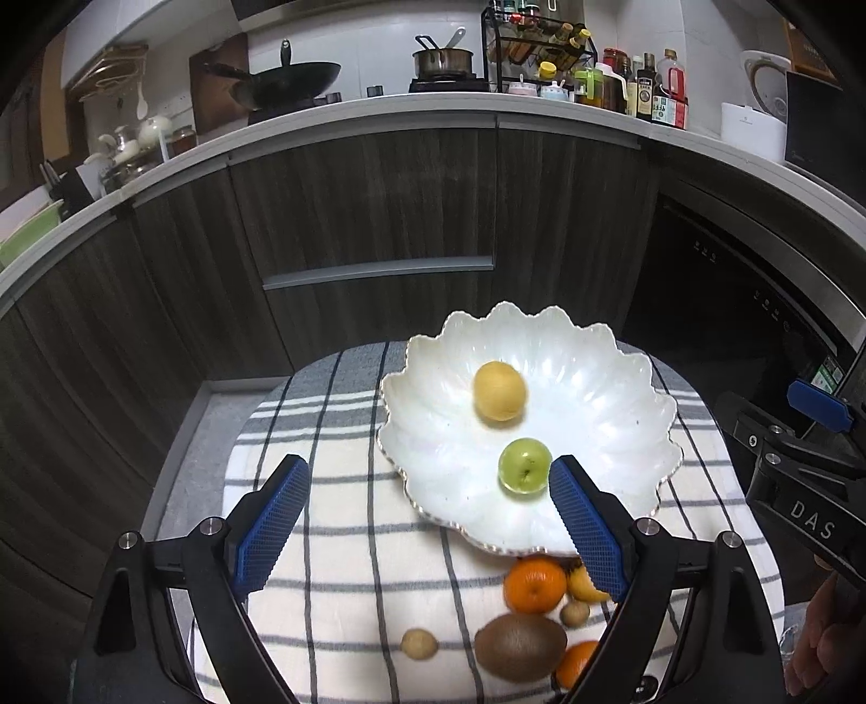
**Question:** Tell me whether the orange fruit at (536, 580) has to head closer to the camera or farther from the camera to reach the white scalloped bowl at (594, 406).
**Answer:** Farther.

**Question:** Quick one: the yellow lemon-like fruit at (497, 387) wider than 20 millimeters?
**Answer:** Yes.

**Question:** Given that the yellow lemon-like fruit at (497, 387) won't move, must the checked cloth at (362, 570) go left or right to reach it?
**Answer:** Right.

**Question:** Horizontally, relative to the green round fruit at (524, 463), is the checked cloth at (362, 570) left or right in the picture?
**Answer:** Left.

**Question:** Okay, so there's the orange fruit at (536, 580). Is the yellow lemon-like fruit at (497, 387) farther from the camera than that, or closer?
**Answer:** Farther.

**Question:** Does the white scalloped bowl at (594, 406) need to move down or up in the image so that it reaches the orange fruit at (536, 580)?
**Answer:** Down.

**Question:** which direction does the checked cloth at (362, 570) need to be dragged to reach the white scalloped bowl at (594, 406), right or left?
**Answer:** Right.

